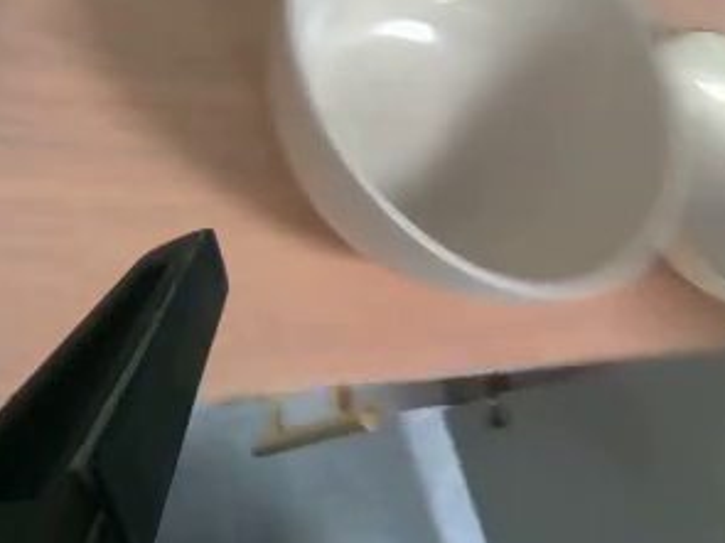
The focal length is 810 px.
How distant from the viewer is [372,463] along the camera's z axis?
1066 mm

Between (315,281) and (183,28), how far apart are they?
3.40 inches

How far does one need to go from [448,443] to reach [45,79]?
38.13 inches

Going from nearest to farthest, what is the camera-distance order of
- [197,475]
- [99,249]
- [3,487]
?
1. [3,487]
2. [99,249]
3. [197,475]

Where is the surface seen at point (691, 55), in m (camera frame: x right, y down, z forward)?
(0.161, -0.106, 0.378)

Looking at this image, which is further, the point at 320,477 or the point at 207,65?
the point at 320,477

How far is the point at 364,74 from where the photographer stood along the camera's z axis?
27.4 centimetres

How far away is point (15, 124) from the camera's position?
0.22 meters

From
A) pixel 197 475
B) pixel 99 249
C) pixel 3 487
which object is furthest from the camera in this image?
pixel 197 475

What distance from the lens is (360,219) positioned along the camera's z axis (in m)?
0.21

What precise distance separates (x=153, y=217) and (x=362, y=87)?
88mm

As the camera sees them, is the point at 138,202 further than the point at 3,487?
Yes

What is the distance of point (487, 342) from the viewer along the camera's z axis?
0.26 m

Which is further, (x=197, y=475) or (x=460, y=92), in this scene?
(x=197, y=475)

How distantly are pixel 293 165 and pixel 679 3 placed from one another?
266 millimetres

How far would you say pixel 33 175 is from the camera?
0.21m

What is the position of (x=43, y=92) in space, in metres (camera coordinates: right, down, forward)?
(-0.083, -0.047, 0.223)

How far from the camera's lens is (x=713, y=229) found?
1.121ft

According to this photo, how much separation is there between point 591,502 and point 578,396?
0.11 metres

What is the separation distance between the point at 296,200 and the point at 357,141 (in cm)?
3.4

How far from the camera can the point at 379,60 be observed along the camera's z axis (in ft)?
0.91

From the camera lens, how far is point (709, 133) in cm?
36.7

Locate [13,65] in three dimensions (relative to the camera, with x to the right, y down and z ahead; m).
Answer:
(-0.090, -0.054, 0.222)
